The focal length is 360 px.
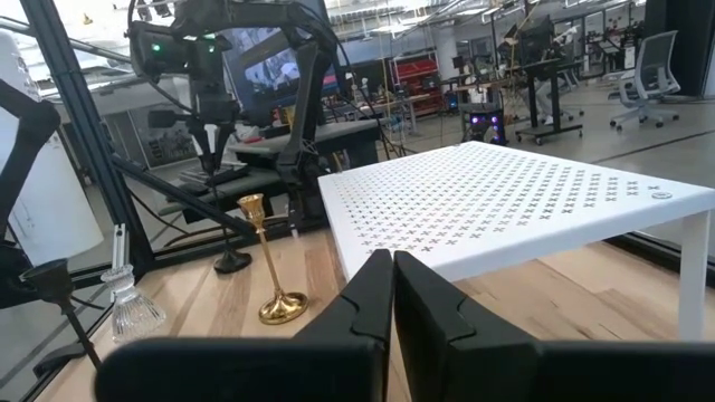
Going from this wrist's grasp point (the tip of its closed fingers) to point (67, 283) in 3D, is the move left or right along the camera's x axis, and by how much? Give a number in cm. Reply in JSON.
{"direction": "left", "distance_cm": 26.2}

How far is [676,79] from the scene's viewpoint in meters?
4.070

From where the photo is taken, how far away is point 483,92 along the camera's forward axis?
172.21 inches

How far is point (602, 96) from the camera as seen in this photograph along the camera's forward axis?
4743 mm

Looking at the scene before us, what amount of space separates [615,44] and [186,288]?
213.94 inches

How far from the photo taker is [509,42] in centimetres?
422.3

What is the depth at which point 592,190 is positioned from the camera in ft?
0.854

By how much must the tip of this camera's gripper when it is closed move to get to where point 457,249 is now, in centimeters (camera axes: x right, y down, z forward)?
(4.9, 0.9, 10.7)

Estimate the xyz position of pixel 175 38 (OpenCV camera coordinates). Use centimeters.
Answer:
(-27.6, -25.0, 54.9)

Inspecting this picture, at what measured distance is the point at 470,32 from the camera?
4.345 meters

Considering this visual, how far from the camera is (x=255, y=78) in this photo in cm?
125.0

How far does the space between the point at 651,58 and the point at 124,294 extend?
5.184 meters

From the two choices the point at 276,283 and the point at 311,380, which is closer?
the point at 311,380

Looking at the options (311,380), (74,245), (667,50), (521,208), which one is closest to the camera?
(311,380)

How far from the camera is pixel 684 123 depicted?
151.28 inches

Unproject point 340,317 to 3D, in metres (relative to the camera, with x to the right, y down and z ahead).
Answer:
(-0.003, 0.020, 0.065)

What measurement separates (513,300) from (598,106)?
5.866 metres

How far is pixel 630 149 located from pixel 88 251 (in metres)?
5.298

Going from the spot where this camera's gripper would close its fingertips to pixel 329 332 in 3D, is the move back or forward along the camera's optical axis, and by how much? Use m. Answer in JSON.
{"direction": "back", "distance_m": 0.049}

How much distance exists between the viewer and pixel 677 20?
3.895 metres

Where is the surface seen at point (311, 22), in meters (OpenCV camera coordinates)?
(-0.094, -0.362, 0.728)

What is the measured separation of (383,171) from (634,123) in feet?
16.369

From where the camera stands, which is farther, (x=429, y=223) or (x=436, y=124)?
(x=436, y=124)

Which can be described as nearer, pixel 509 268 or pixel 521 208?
pixel 521 208

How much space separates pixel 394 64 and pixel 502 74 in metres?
1.296

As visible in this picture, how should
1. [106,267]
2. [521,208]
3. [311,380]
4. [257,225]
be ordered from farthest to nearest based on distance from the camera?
[106,267], [257,225], [521,208], [311,380]

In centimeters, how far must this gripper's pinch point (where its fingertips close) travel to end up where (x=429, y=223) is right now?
16.0
